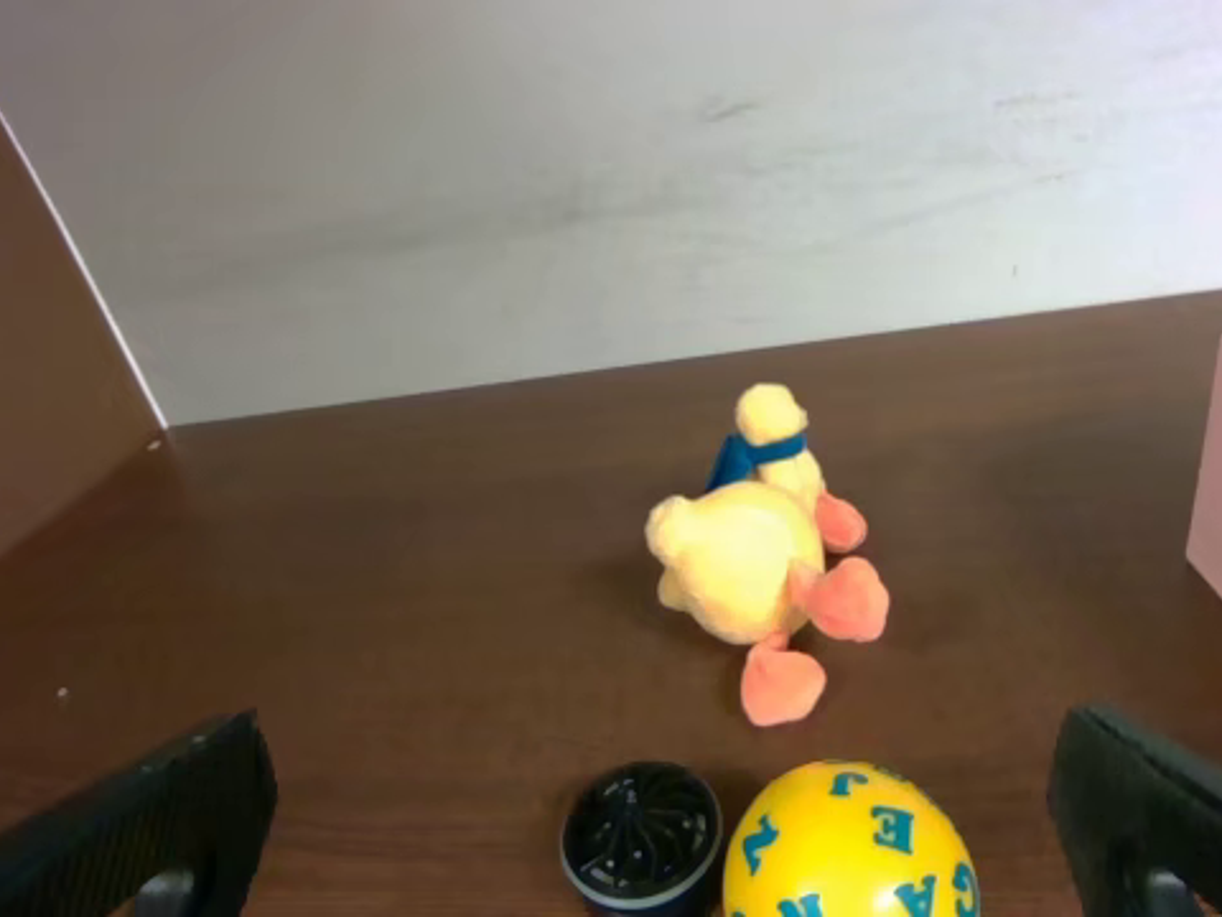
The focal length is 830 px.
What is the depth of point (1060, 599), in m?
0.34
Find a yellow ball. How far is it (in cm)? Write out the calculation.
Pixel: (849, 844)
Opposite edges: (731, 839), (961, 839)
Span in pixels = 961 - 731 = 230 px
True span ~ 6.0 cm
Distance from the camera = focal length * true span / span in pixels = 830 * 6.0 / 230 = 21.7 cm
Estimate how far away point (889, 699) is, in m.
0.31
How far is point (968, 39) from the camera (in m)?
0.51
